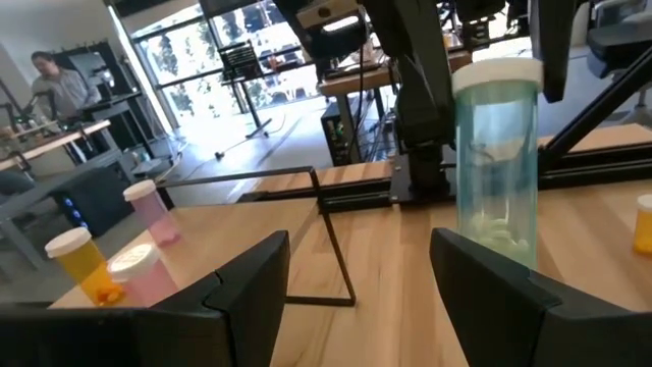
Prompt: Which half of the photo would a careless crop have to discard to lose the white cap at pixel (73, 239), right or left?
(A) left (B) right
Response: (A) left

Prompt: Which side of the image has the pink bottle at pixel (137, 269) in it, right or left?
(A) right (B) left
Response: (B) left

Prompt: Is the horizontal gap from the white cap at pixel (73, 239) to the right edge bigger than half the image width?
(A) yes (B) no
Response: (A) yes

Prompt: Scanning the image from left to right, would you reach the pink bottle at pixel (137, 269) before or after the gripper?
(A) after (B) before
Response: (B) before

